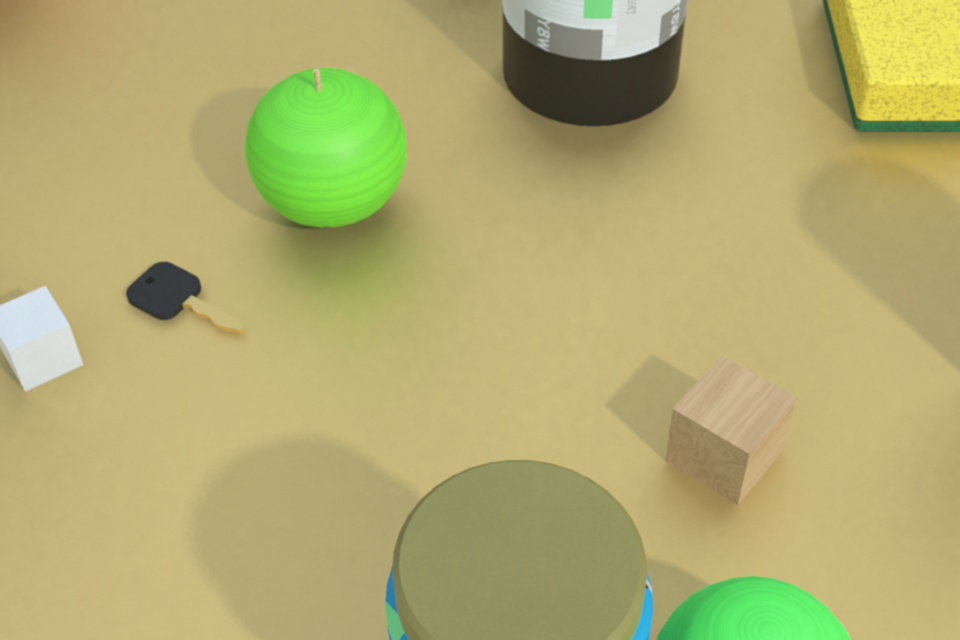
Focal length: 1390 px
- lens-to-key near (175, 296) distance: 595 mm
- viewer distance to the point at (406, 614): 375 mm
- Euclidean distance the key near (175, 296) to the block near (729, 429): 243 mm
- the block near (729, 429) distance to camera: 508 mm
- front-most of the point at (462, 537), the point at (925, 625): the point at (462, 537)
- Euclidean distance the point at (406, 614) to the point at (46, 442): 232 mm
